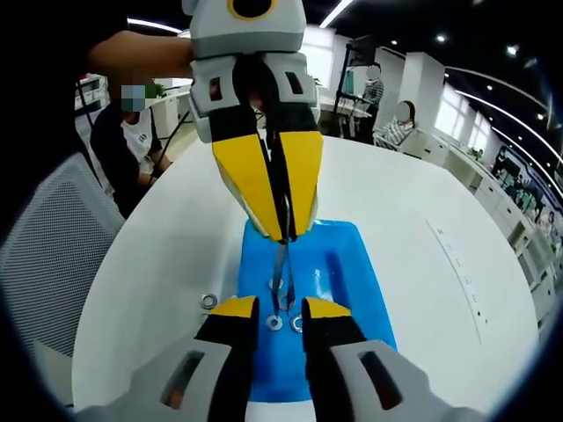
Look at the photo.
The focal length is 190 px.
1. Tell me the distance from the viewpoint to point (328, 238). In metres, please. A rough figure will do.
About 0.21 m.
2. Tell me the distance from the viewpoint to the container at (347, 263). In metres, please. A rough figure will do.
About 0.20 m.
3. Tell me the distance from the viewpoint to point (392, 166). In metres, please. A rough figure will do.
About 0.52 m.
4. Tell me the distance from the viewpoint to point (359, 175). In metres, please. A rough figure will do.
About 0.42 m.
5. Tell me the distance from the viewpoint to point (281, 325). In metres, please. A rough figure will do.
About 0.15 m.
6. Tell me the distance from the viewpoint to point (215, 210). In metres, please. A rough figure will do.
About 0.27 m.
